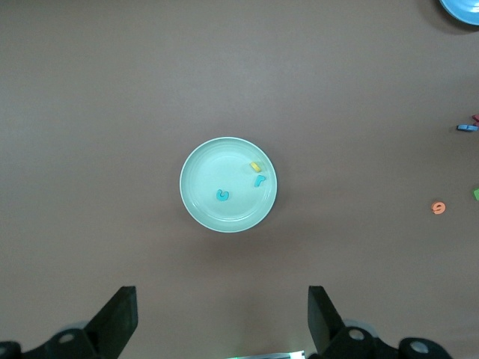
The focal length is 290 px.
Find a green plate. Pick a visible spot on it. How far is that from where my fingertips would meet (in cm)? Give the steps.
Where the fingertips would meet: at (223, 292), depth ≈ 16.4 cm
Green plate: at (228, 196), depth ≈ 61.3 cm
Forward = object depth − fingertip depth = 61.3 − 16.4 = 44.9 cm
Right of the fingertips ≈ -1.7 cm
Down from the fingertips ≈ -3.4 cm
Total distance = √(forward² + right² + down²) = √(44.9² + (-1.7)² + (-3.4)²) = 45.1 cm
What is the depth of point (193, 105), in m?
0.58
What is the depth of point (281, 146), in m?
0.60
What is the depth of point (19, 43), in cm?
56.9
